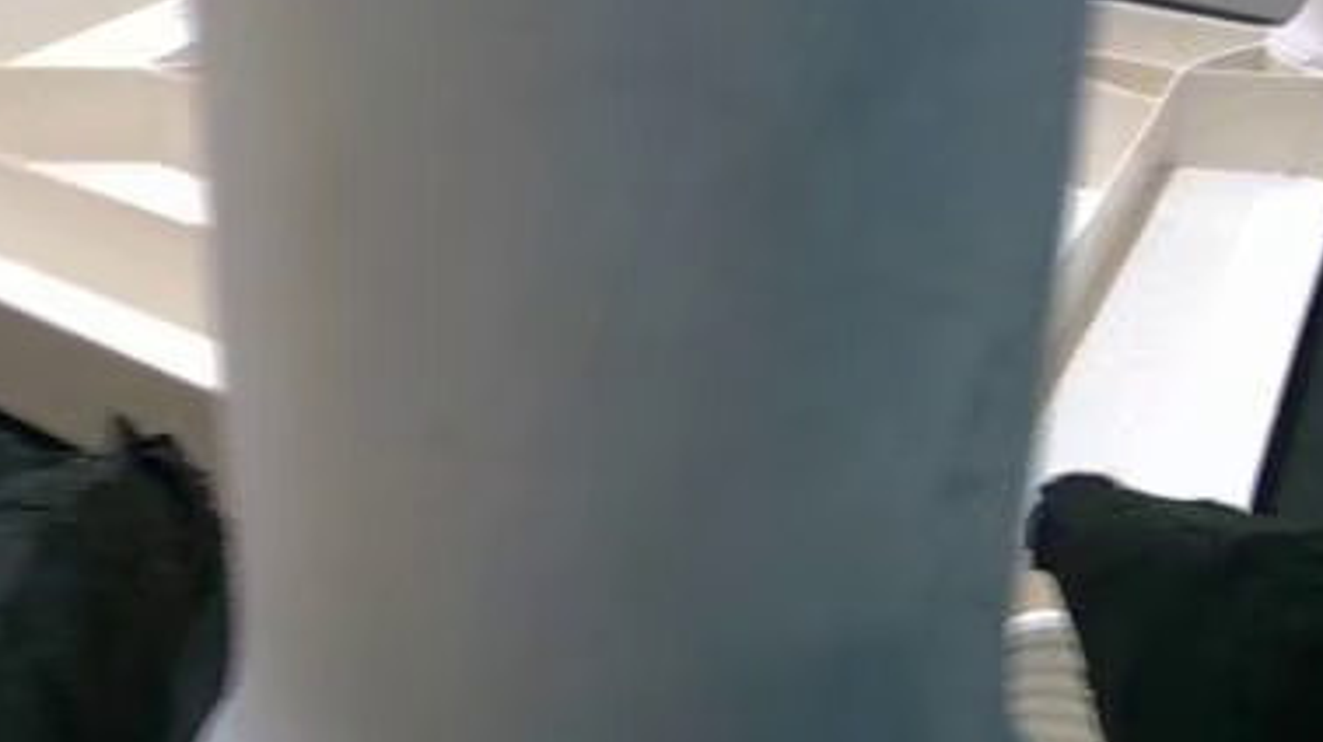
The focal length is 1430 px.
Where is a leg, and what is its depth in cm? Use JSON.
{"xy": [631, 288], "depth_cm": 5.6}
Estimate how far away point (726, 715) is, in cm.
6.2
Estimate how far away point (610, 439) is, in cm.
5.8
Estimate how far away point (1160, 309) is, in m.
0.381
